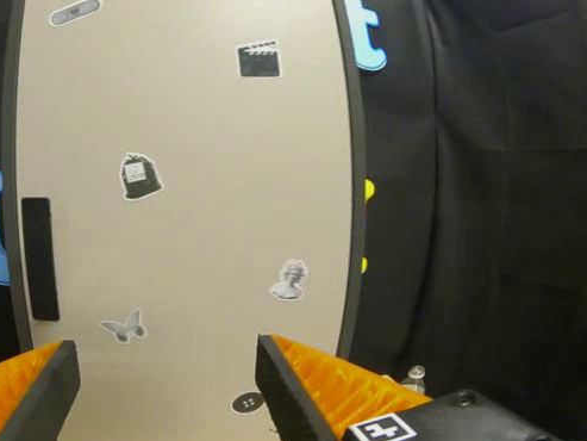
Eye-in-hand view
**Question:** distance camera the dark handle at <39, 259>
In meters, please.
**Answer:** That's 0.317 m.

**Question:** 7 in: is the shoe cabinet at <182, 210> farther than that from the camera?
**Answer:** yes

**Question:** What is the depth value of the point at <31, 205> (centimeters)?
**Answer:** The depth is 30.8 cm.

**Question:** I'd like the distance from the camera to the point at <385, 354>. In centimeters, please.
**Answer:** 127.7 cm.

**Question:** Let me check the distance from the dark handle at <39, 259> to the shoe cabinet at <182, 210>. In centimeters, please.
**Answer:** Roughly 15.3 cm.

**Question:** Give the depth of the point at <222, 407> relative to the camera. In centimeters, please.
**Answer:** About 42.9 cm from the camera.

